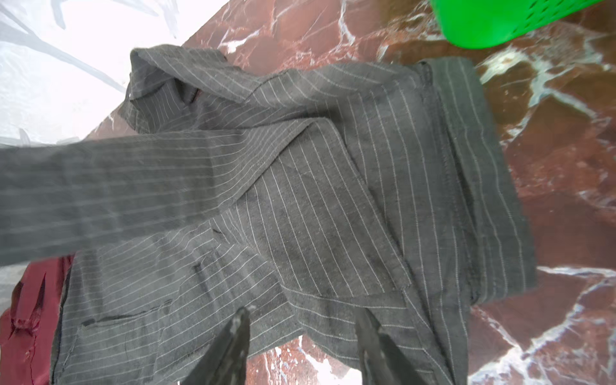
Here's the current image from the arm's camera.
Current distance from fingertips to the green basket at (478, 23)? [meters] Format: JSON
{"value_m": 0.213}
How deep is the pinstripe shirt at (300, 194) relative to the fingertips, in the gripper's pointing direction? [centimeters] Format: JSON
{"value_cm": 12.3}
